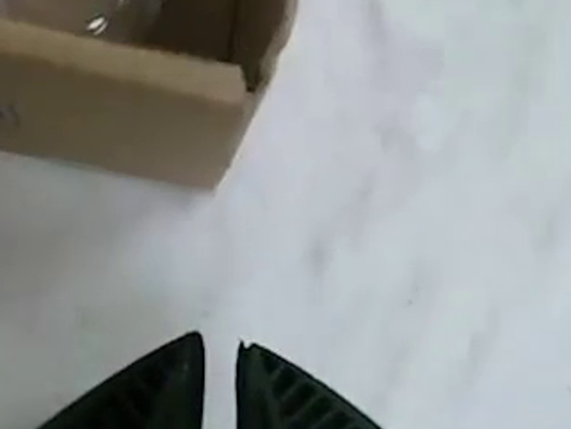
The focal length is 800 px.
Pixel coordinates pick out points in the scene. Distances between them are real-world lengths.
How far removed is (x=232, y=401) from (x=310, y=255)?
0.117ft

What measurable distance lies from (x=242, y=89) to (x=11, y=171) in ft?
0.239

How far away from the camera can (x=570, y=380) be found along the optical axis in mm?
177

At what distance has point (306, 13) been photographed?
0.191 metres

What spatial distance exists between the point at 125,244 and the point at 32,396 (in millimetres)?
36

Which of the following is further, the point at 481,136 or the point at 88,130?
the point at 481,136

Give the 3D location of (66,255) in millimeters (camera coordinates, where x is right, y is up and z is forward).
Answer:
(-46, -8, 166)

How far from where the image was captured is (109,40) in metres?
0.170

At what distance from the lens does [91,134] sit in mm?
144

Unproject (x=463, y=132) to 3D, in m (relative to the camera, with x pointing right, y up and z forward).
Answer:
(0.041, 0.019, 0.189)

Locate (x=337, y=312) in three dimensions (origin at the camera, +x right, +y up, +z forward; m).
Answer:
(0.011, -0.021, 0.172)

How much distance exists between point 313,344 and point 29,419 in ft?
0.197

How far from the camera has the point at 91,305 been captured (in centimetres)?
16.4

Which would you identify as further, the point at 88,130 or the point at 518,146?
the point at 518,146

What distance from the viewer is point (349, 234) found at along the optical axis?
17.7 cm

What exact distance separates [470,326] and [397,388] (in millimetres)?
22

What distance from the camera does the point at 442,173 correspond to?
7.28 inches

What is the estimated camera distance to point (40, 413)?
156mm

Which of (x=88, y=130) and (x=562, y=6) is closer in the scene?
(x=88, y=130)

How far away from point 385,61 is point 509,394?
0.080 meters

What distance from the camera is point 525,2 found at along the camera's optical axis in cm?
20.0
